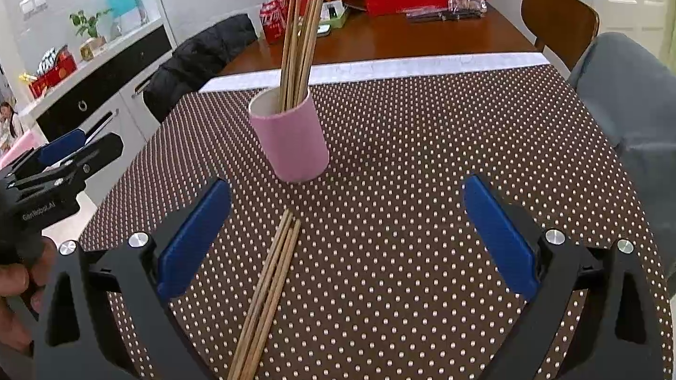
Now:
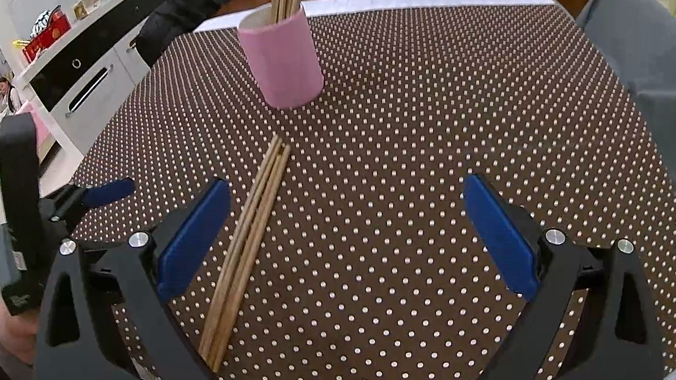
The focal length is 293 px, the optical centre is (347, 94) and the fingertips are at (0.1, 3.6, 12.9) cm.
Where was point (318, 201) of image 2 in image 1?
[327, 271]
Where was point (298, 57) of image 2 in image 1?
[305, 139]
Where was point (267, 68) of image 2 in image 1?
[276, 146]
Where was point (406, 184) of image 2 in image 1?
[405, 257]
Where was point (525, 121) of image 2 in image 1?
[519, 188]
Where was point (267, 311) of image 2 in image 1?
[285, 362]
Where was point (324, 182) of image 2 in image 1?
[332, 254]
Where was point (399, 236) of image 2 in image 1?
[398, 301]
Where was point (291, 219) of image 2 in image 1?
[304, 287]
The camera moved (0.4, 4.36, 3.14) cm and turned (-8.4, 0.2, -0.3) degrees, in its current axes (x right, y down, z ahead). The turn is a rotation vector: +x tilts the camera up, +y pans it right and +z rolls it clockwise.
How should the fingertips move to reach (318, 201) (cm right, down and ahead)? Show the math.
In image 1: (327, 271)
Lens distortion: too large to triangulate
Estimated depth: about 24.4 cm
Right of the camera: about -2.5 cm
Down from the camera: about 9.3 cm
Offset = (right, down, depth) - fingertips = (-2.5, 9.3, 24.4) - (0.1, 3.6, 12.9) = (-2.6, 5.7, 11.5) cm
Would the fingertips close on that exact spot? no
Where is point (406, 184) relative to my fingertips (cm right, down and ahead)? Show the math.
In image 1: (405, 257)
Lens distortion: too large to triangulate
Estimated depth: about 24.0 cm
Right of the camera: about 5.1 cm
Down from the camera: about 7.8 cm
Offset = (right, down, depth) - fingertips = (5.1, 7.8, 24.0) - (0.1, 3.6, 12.9) = (5.0, 4.2, 11.1) cm
Would the fingertips close on that exact spot? no
